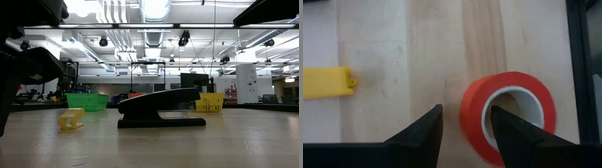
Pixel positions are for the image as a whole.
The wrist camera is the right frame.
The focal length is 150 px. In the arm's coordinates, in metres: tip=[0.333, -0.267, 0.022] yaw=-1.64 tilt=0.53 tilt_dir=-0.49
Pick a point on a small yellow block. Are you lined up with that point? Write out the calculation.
Small yellow block: pixel (326, 83)
Where the gripper would land: (467, 111)
Error right in the picture ~ -0.089 m
Error up in the picture ~ 0.018 m
Picture right, in the arm's axes = (cos(yaw), sin(yaw)) = (cos(-1.64), sin(-1.64)) = (-0.069, -0.998)
Picture up, in the arm's axes = (-sin(yaw), cos(yaw)) = (0.998, -0.069)
Move = error right * picture right + error up * picture up = -0.089 * (-0.069, -0.998) + 0.018 * (0.998, -0.069) = (0.024, 0.088) m
Goal = tip + move = (0.333, -0.267) + (0.024, 0.088) = (0.357, -0.179) m
Length of the move = sqrt(0.024**2 + 0.088**2) = 0.091 m
Lined up (within 0.02 m)? 0.091 >= 0.02, so no
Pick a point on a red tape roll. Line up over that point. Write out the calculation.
Red tape roll: pixel (512, 79)
Where the gripper would land: (467, 111)
Error right in the picture ~ 0.025 m
Error up in the picture ~ 0.022 m
Picture right, in the arm's axes = (cos(yaw), sin(yaw)) = (cos(-1.64), sin(-1.64)) = (-0.069, -0.998)
Picture up, in the arm's axes = (-sin(yaw), cos(yaw)) = (0.998, -0.069)
Move = error right * picture right + error up * picture up = 0.025 * (-0.069, -0.998) + 0.022 * (0.998, -0.069) = (0.020, -0.026) m
Goal = tip + move = (0.333, -0.267) + (0.020, -0.026) = (0.353, -0.293) m
Length of the move = sqrt(0.020**2 + (-0.026)**2) = 0.033 m
Lined up to begin with (within 0.02 m)? 0.033 >= 0.02, so no
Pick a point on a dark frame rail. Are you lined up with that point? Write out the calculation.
Dark frame rail: pixel (583, 70)
Where the gripper would land: (467, 111)
Error right in the picture ~ 0.113 m
Error up in the picture ~ 0.036 m
Picture right, in the arm's axes = (cos(yaw), sin(yaw)) = (cos(-1.64), sin(-1.64)) = (-0.069, -0.998)
Picture up, in the arm's axes = (-sin(yaw), cos(yaw)) = (0.998, -0.069)
Move = error right * picture right + error up * picture up = 0.113 * (-0.069, -0.998) + 0.036 * (0.998, -0.069) = (0.028, -0.115) m
Goal = tip + move = (0.333, -0.267) + (0.028, -0.115) = (0.361, -0.382) m
Length of the move = sqrt(0.028**2 + (-0.115)**2) = 0.118 m
Lined up (within 0.02 m)? 0.118 >= 0.02, so no
